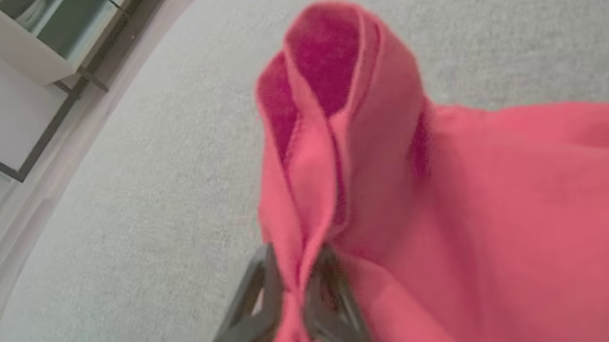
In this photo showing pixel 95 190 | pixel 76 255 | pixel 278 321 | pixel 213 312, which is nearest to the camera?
pixel 278 321

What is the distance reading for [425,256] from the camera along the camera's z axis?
122mm

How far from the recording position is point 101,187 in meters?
0.403

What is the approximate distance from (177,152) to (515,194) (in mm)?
257

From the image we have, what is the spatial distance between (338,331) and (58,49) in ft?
6.898

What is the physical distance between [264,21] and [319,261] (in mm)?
299

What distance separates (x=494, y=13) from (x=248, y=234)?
0.489ft

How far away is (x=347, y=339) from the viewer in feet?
0.230

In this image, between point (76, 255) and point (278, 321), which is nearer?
point (278, 321)

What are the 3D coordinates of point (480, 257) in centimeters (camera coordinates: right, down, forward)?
(4.6, 2.3, 11.9)

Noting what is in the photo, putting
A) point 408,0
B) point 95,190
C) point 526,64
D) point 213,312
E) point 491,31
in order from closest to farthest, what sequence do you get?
point 526,64
point 491,31
point 213,312
point 408,0
point 95,190

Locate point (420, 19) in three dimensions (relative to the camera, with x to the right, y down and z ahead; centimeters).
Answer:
(5.6, -7.3, 23.2)

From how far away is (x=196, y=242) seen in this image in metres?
0.258

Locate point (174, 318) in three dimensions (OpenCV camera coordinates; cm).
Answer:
(-7.1, 8.1, 24.1)

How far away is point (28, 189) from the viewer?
186.9 cm

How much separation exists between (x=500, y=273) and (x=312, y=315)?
63mm

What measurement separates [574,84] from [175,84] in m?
0.330

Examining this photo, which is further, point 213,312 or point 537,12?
point 213,312

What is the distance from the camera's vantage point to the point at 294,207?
0.095m

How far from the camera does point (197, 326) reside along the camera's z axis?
0.225m

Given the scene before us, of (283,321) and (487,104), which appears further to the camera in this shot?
(487,104)

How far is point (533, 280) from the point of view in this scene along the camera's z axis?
0.363ft

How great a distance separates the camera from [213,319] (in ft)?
0.715
